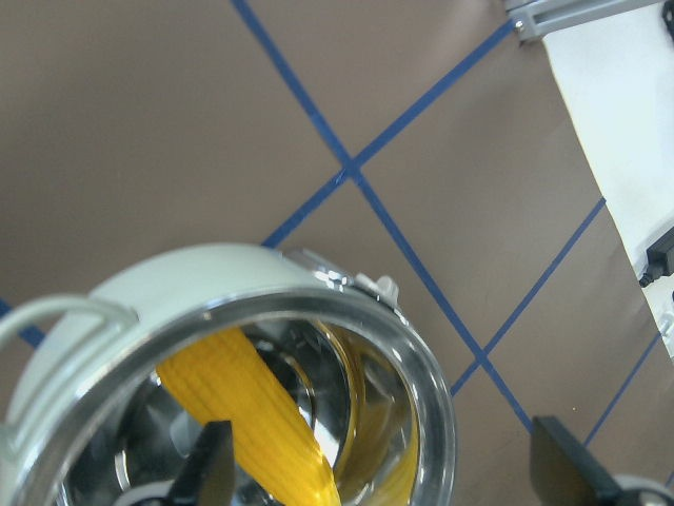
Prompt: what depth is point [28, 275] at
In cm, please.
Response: That's 29.2 cm.

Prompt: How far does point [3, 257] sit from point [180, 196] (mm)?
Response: Looks like 107 mm.

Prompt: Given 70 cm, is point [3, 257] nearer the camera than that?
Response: yes

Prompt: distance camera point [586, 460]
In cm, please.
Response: Its depth is about 11.7 cm.

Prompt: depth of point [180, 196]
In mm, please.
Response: Around 326 mm.

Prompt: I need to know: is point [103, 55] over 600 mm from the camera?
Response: no

